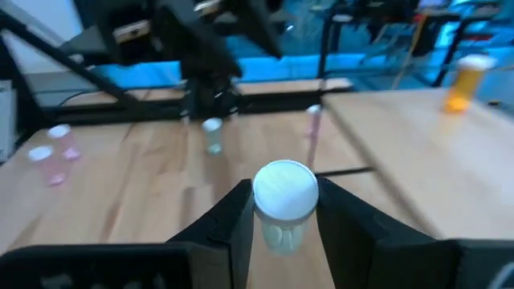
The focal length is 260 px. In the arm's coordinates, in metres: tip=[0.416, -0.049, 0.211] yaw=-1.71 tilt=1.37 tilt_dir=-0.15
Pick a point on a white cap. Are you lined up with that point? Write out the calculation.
White cap: at (284, 193)
Spot straight below the gripper: (287, 189)
Error right in the image ≈ -0.003 m
Error up in the image ≈ -0.008 m
Image right, in the arm's axes = (cos(yaw), sin(yaw)) = (cos(-1.71), sin(-1.71)) = (-0.139, -0.990)
Image up, in the arm's axes = (-sin(yaw), cos(yaw)) = (0.990, -0.139)
Move = error right · image right + error up · image up = -0.003 · (-0.139, -0.990) + (-0.008) · (0.990, -0.139) = (-0.008, 0.004) m
Target = tip + move = (0.416, -0.049) + (-0.008, 0.004) = (0.408, -0.045) m
Length of the move = √((-0.008)² + 0.004²) = 0.009 m
Lined up (within 0.02 m)? 0.009 < 0.02, so yes
